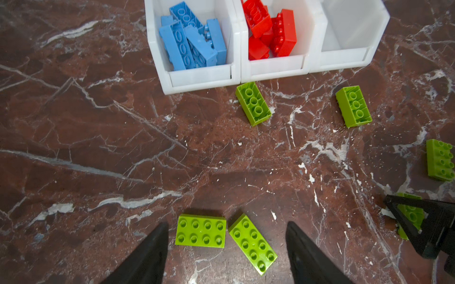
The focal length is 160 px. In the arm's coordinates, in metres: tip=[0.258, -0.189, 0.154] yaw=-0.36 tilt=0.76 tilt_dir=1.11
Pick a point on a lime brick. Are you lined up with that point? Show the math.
Lime brick: pixel (201, 231)
Going straight down, the gripper lands at: (215, 208)
Error right in the picture ≈ -0.018 m
Error up in the picture ≈ -0.023 m
Picture right, in the arm's axes = (cos(yaw), sin(yaw)) = (cos(-0.36), sin(-0.36)) = (0.936, -0.352)
Picture up, in the arm's axes = (-sin(yaw), cos(yaw)) = (0.352, 0.936)
Move = error right · picture right + error up · picture up = -0.018 · (0.936, -0.352) + (-0.023) · (0.352, 0.936) = (-0.025, -0.015) m
New position = tip + move = (0.258, -0.189) + (-0.025, -0.015) = (0.233, -0.204) m
Distance to move = √((-0.025)² + (-0.015)²) = 0.029 m
Lined up (within 0.02 m)? 0.029 ≥ 0.02, so no
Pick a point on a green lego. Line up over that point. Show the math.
Green lego: pixel (252, 243)
Going straight down, the gripper lands at: (215, 208)
Error right in the picture ≈ 0.048 m
Error up in the picture ≈ -0.039 m
Picture right, in the arm's axes = (cos(yaw), sin(yaw)) = (cos(-0.36), sin(-0.36)) = (0.936, -0.352)
Picture up, in the arm's axes = (-sin(yaw), cos(yaw)) = (0.352, 0.936)
Move = error right · picture right + error up · picture up = 0.048 · (0.936, -0.352) + (-0.039) · (0.352, 0.936) = (0.031, -0.053) m
New position = tip + move = (0.258, -0.189) + (0.031, -0.053) = (0.289, -0.242) m
Distance to move = √(0.031² + (-0.053)²) = 0.061 m
Lined up before moving (within 0.02 m)? 0.061 ≥ 0.02, so no
